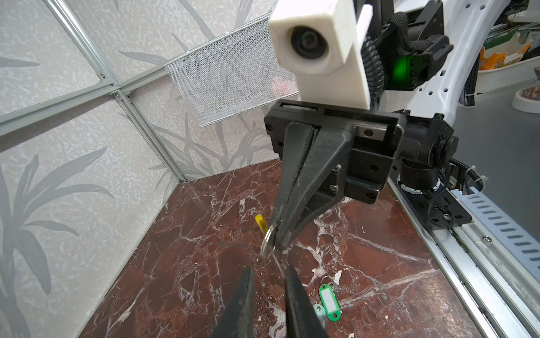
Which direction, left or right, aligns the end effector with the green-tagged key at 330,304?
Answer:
From what I can see, right.
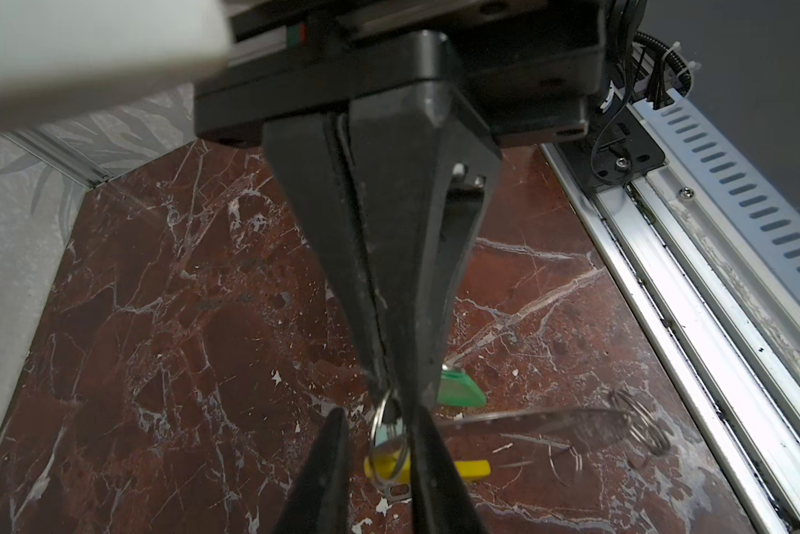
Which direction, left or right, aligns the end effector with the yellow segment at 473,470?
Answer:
From what I can see, right.
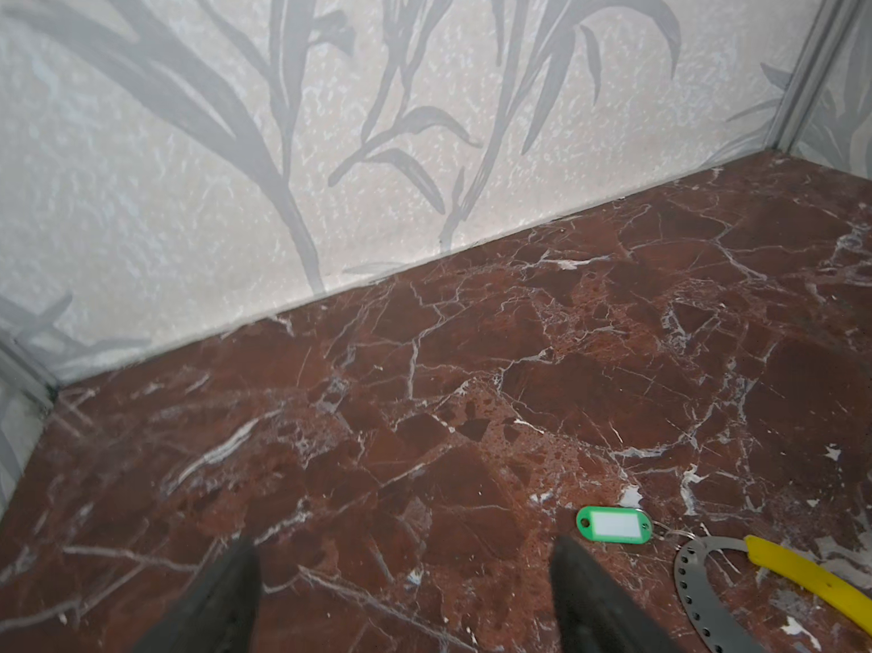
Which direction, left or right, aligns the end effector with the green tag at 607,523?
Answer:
From what I can see, right.
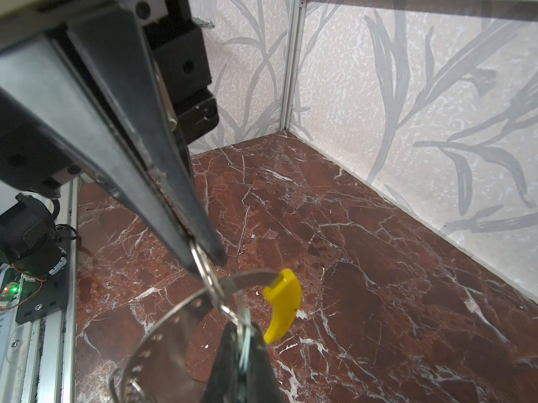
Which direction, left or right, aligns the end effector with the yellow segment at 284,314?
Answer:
From what I can see, right.
